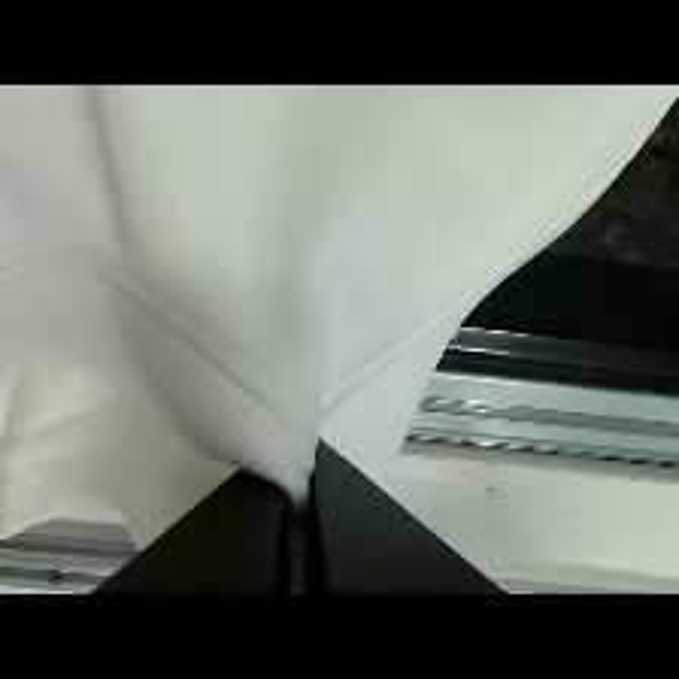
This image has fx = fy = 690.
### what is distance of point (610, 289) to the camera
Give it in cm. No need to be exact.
Approx. 33 centimeters

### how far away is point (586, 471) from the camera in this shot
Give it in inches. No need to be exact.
Approx. 14 inches

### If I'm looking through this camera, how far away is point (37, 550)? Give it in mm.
Approx. 383 millimeters

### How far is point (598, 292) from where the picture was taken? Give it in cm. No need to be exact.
Approx. 33 centimeters

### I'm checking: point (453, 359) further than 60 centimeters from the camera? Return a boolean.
False

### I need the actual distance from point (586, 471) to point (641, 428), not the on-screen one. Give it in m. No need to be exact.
Approx. 0.03 meters

